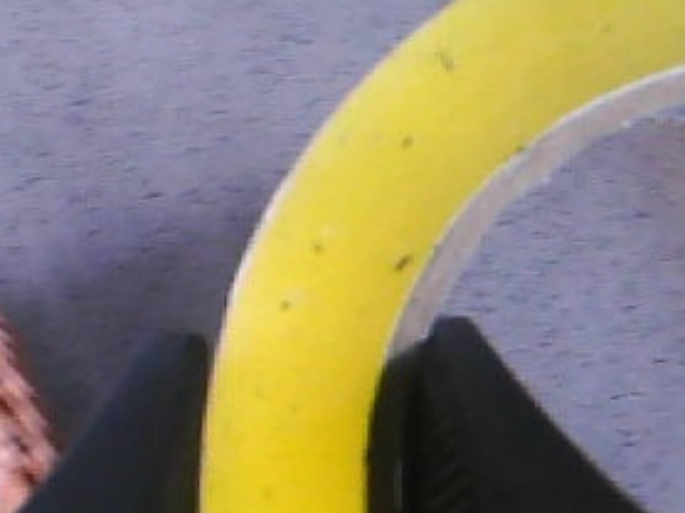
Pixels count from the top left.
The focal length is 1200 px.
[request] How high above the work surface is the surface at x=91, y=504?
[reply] 32.2 centimeters
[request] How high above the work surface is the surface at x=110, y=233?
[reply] 0.0 centimeters
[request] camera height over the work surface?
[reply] 40.3 centimeters
